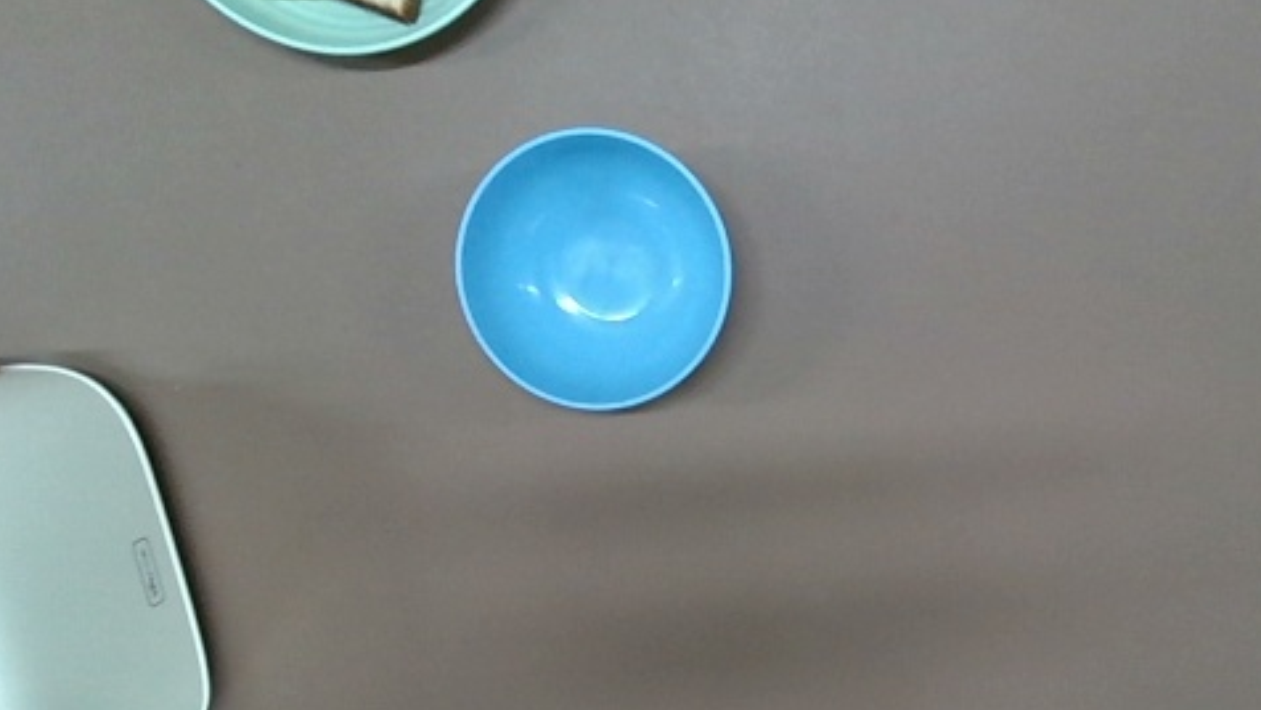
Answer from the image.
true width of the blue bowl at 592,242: 13.4 centimeters.
